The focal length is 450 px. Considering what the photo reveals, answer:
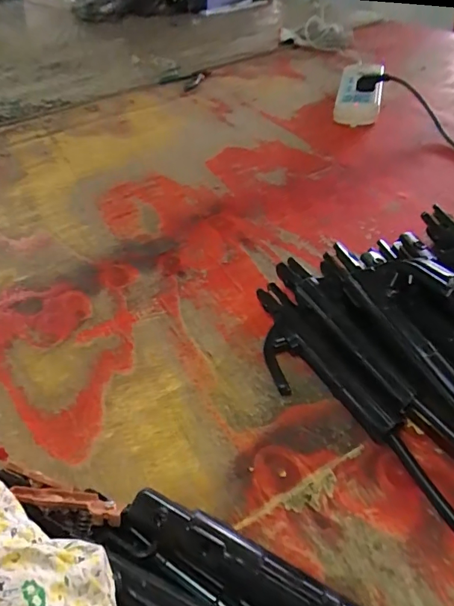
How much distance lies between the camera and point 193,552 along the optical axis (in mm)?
286

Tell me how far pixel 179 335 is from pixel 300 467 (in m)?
0.186

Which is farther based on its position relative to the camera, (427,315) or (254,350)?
(254,350)

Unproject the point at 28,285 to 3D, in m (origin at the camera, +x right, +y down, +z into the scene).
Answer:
(-0.252, -0.023, 0.566)

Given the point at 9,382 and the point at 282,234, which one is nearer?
the point at 9,382

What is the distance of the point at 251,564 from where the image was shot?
0.281 meters

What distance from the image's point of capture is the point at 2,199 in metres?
0.701

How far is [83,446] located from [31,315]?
0.630 feet

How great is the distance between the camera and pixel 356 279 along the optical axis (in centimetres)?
41.7

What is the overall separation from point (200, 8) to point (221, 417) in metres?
1.498

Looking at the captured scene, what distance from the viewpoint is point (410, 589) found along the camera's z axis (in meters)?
0.301

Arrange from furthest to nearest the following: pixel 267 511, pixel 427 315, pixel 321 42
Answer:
pixel 321 42 → pixel 427 315 → pixel 267 511

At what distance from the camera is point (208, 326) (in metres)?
0.477

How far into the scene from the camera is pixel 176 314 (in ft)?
1.612

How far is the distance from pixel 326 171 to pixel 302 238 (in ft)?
0.538

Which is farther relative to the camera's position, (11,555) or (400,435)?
(400,435)

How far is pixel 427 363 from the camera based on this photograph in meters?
0.365

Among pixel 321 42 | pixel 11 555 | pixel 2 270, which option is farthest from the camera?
pixel 321 42

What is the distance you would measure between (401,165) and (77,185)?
51.4cm

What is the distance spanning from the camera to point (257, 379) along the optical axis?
1.397 ft

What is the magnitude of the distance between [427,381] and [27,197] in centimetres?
60.6

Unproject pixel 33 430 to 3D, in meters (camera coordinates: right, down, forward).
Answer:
(-0.178, 0.117, 0.409)

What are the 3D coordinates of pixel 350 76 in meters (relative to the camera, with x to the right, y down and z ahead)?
(0.237, -0.436, 0.857)
